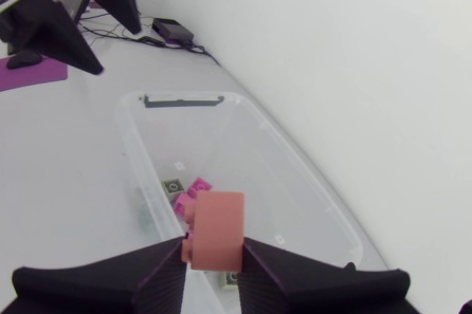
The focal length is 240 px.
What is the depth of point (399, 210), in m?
0.441
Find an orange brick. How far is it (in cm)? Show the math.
Pixel: (216, 224)
Edge pixels: (212, 190), (212, 271)
Apparent size = 271 - 190 = 81 px
Actual size: about 3.2 cm
Distance from the camera = focal length * actual size / apparent size = 240 * 3.2 / 81 = 9.5 cm
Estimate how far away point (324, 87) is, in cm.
55.2
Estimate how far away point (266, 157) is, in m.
0.318
